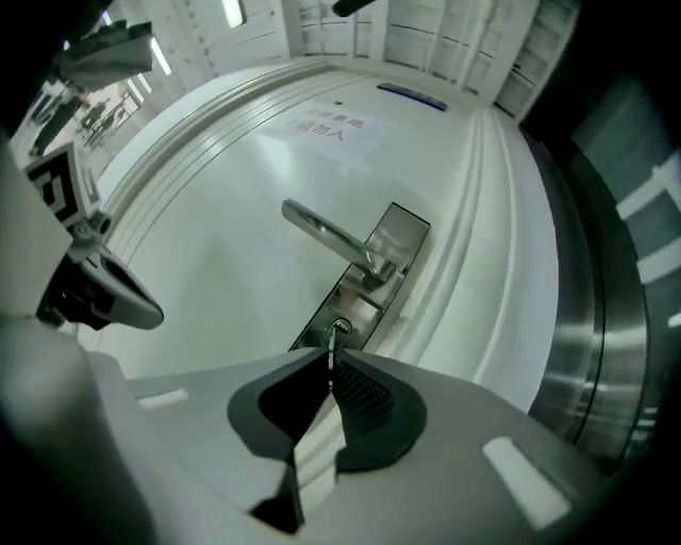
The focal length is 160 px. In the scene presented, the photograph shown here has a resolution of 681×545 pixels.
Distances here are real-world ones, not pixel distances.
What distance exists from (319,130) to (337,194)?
0.219 metres

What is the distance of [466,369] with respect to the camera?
12.2 cm

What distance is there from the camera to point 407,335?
0.156 metres

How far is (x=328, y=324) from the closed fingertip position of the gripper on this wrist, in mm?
70

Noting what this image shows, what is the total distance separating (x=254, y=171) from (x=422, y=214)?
316 millimetres

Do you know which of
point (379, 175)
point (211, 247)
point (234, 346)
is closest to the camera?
point (234, 346)

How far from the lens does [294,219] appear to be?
0.163 meters

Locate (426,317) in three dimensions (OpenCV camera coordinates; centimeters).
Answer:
(9.5, 5.1, 15.6)

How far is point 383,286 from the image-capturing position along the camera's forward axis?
18.5cm

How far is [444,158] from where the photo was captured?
0.909 ft

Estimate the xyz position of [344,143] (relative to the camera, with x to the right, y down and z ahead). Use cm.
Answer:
(1.3, -26.6, 28.6)

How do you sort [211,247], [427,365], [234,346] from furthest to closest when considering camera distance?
[211,247]
[234,346]
[427,365]

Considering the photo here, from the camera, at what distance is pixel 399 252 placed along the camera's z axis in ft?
0.663

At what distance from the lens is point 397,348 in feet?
0.504

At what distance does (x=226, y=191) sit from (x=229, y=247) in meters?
0.132

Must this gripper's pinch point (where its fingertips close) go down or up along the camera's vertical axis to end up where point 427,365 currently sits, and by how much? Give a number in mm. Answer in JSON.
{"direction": "down", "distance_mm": 43}

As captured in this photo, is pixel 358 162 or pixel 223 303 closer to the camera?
pixel 223 303

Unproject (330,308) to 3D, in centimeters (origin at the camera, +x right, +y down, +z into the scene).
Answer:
(-0.9, 4.4, 18.2)

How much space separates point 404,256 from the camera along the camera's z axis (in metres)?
0.201

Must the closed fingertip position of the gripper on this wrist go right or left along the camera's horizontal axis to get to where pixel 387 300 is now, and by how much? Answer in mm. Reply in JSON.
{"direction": "right", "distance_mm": 65}

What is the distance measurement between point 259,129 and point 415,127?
418 millimetres

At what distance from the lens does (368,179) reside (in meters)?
0.252

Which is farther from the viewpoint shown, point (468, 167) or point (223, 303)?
point (468, 167)

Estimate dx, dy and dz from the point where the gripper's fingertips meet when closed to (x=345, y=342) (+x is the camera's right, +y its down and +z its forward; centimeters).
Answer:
(1.5, 2.6, 6.1)

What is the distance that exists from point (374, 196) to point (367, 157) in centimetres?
10.5

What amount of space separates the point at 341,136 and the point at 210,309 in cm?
41.0

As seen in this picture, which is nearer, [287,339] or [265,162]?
[287,339]
